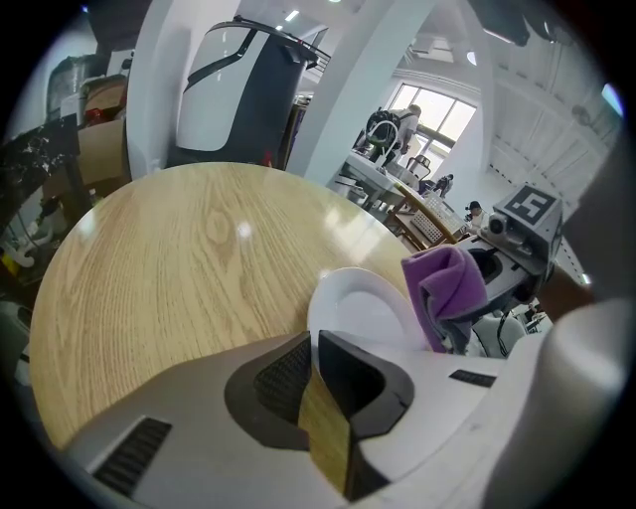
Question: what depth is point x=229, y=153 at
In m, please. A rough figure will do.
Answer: 0.62m.

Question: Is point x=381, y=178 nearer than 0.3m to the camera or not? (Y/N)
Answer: N.

